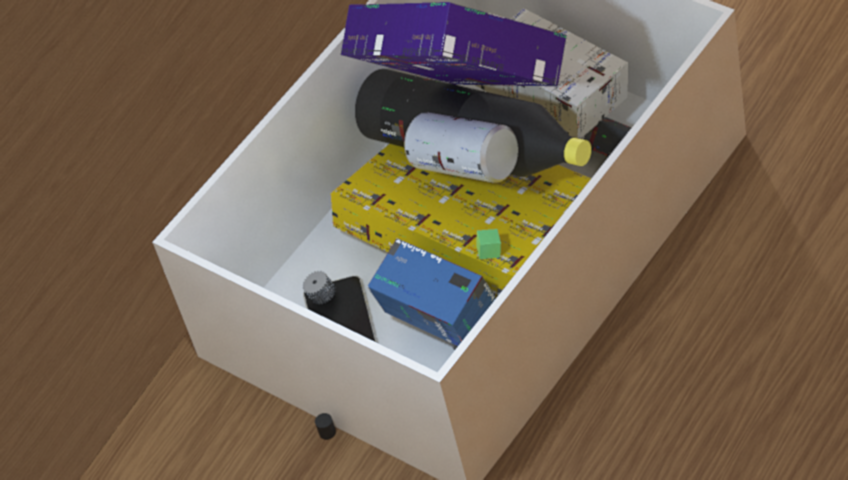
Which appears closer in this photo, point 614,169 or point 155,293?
point 614,169

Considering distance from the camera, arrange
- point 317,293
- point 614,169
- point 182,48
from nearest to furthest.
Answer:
1. point 614,169
2. point 317,293
3. point 182,48

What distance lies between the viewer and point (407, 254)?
9.224 feet

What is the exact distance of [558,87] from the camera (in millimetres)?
2931

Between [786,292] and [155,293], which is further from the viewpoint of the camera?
[155,293]

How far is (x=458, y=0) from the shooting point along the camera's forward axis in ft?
10.146

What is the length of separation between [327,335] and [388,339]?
244mm

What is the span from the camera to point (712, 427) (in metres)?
2.736

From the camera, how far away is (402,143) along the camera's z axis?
2.935 metres

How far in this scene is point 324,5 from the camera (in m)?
4.494

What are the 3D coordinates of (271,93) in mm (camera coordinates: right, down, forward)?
(-273, -262, 4376)

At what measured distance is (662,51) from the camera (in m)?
2.959

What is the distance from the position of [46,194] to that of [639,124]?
1.814 m

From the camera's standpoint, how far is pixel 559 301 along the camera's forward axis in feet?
8.966

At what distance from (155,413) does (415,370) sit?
43.3cm

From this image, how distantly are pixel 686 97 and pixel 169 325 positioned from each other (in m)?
1.495

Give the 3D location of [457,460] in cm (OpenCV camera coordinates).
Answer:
(3.7, 24.2, 268.3)
